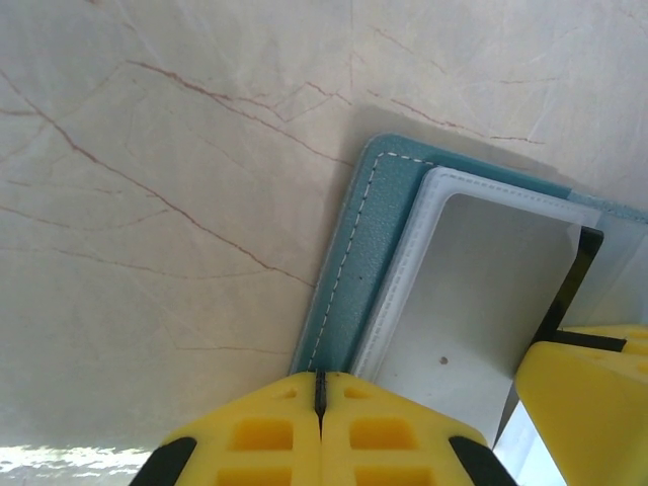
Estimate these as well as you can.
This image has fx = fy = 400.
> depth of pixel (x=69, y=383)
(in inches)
2.9 in
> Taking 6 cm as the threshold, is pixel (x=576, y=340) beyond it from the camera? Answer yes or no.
yes
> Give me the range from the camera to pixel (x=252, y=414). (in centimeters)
7.0 cm
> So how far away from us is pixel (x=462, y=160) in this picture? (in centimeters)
8.6 cm
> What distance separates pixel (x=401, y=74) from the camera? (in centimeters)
7.5 cm
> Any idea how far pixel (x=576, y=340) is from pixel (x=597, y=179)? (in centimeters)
4.5 cm
